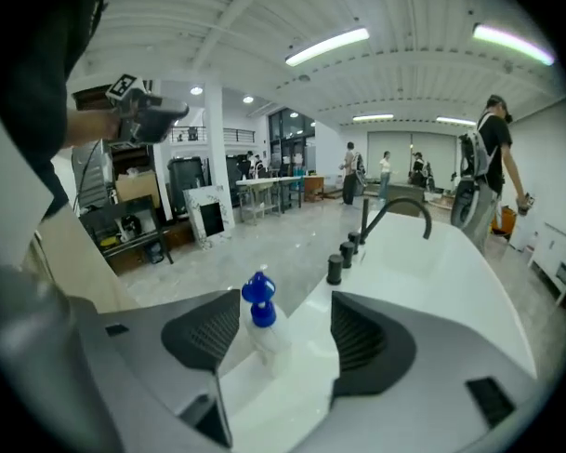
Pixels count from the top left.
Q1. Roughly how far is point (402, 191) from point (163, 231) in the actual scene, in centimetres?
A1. Approx. 324.1 centimetres

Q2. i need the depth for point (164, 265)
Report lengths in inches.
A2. Approx. 55.0 inches

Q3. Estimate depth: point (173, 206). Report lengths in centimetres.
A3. Approx. 201.2 centimetres

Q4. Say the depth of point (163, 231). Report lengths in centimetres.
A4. Approx. 164.9 centimetres

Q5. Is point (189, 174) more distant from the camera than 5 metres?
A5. No

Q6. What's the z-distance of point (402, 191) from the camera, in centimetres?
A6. Approx. 138.8 centimetres

